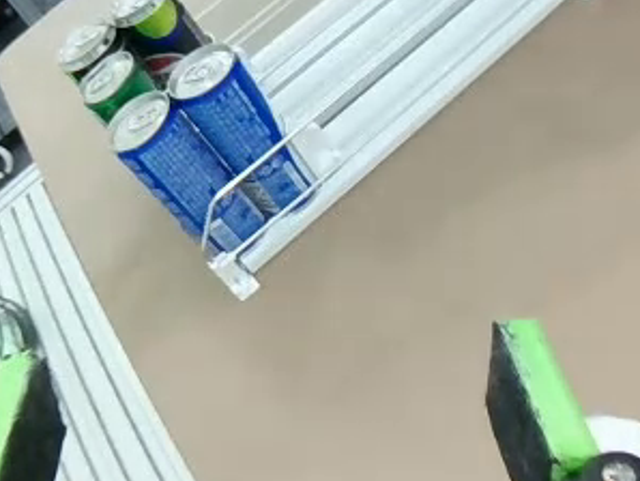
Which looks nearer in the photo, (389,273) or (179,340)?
(389,273)

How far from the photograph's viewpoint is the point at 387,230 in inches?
21.38

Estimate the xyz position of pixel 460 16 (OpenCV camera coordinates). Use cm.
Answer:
(11.9, -18.7, 63.1)

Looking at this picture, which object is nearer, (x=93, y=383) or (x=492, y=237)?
(x=492, y=237)

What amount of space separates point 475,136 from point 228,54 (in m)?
0.188

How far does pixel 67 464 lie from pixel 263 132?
43.3 cm

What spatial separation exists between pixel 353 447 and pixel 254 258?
17.3cm

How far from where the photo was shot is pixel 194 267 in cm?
60.7

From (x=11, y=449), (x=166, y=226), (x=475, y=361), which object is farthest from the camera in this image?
(x=166, y=226)

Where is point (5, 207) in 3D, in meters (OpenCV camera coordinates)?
(-0.454, -0.041, 1.068)

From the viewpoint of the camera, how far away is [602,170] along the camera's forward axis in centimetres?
48.7

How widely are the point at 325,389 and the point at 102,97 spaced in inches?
10.13

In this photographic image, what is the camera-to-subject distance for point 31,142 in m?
0.847

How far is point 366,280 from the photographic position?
52.5cm

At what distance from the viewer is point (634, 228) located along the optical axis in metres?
0.453

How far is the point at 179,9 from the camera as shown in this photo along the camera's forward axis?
2.028 ft

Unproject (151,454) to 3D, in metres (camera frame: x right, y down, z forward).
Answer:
(-0.157, 0.204, 0.710)

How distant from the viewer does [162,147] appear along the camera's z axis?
1.613 feet

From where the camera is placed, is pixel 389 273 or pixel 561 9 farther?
pixel 561 9

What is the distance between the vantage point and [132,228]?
2.209 feet

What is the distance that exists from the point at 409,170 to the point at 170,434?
0.253m

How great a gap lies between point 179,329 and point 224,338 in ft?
0.148

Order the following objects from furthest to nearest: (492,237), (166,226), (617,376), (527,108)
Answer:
(166,226) → (527,108) → (492,237) → (617,376)
